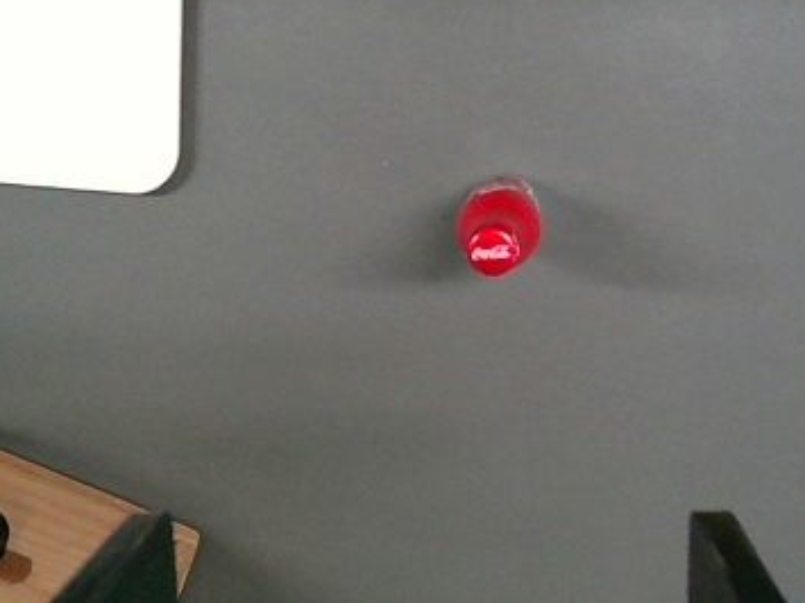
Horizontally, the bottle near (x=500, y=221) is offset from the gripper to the right.
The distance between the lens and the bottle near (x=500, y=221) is 47.5 cm.
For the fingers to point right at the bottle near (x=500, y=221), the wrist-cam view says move up.
